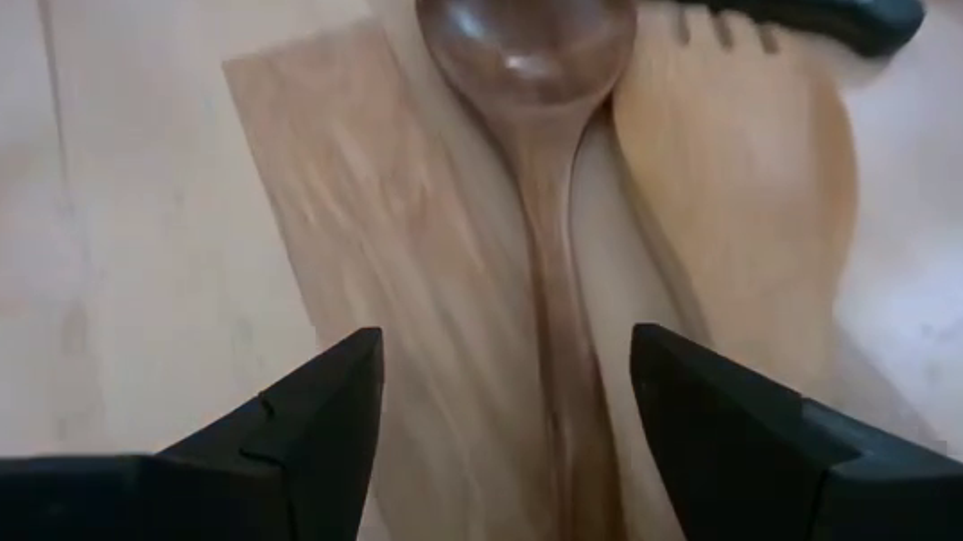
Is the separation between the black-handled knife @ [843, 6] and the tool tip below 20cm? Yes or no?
yes
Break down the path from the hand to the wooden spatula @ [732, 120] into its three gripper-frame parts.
right 6.0cm, up 3.6cm and forward 5.6cm
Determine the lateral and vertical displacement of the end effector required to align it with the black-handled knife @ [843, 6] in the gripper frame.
right 10.0cm and up 6.6cm
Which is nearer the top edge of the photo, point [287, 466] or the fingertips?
the fingertips
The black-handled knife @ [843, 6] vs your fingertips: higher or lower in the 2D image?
higher
